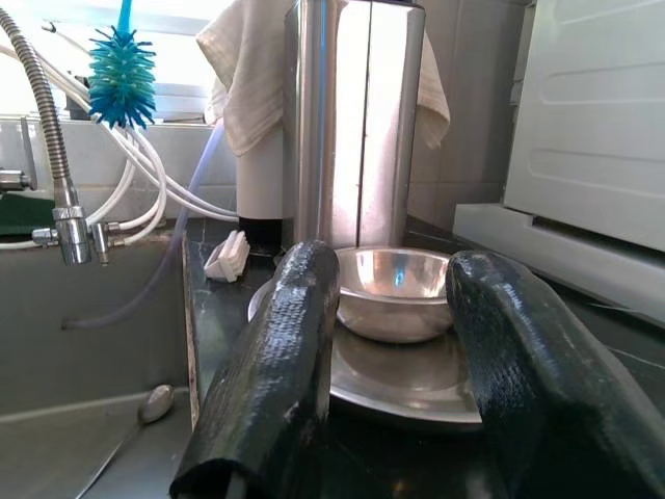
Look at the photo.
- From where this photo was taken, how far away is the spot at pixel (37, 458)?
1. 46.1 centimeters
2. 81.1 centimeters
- 1
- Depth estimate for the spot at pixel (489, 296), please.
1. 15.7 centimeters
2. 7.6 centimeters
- 2
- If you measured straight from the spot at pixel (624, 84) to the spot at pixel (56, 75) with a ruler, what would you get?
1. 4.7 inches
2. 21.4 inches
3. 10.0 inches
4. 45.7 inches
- 2
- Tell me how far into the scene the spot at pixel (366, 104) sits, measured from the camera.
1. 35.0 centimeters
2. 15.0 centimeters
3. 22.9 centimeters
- 1
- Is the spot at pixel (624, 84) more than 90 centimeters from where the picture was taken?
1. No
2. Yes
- 1
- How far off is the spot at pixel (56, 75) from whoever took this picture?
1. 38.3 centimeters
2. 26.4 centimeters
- 1
